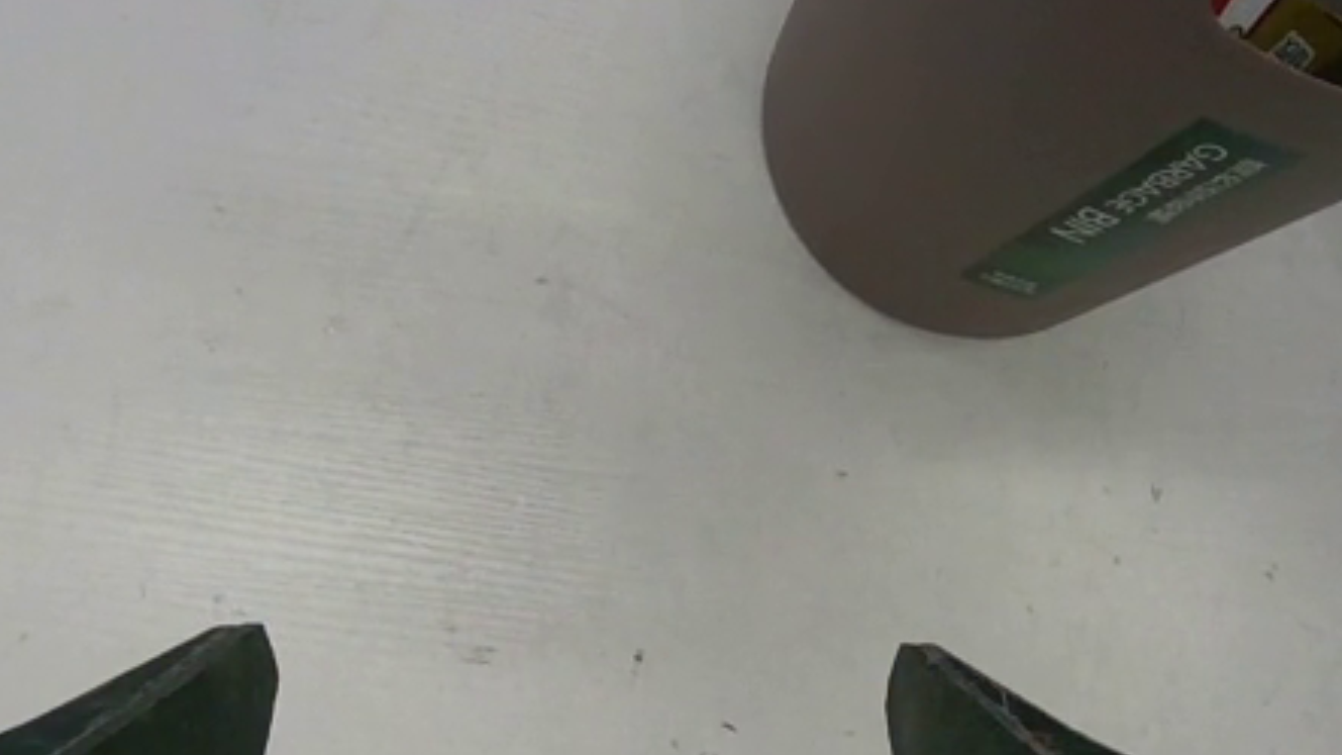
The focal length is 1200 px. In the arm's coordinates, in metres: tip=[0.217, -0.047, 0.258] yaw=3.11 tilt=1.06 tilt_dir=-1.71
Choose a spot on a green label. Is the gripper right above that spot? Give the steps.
Green label: pixel (1204, 162)
Spot straight below the gripper: (470, 703)
Offset right in the picture ≈ 0.154 m
Offset up in the picture ≈ 0.121 m
Picture right, in the arm's axes = (cos(yaw), sin(yaw)) = (cos(3.11), sin(3.11)) = (-1.000, 0.032)
Picture up, in the arm's axes = (-sin(yaw), cos(yaw)) = (-0.032, -1.000)
Move = offset right * picture right + offset up * picture up = 0.154 * (-1.000, 0.032) + 0.121 * (-0.032, -1.000) = (-0.158, -0.116) m
Target = tip + move = (0.217, -0.047) + (-0.158, -0.116) = (0.059, -0.163) m
Distance to move = sqrt((-0.158)^2 + (-0.116)^2) = 0.196 m
Lined up (within 0.02 m)? 0.196 >= 0.02, so no
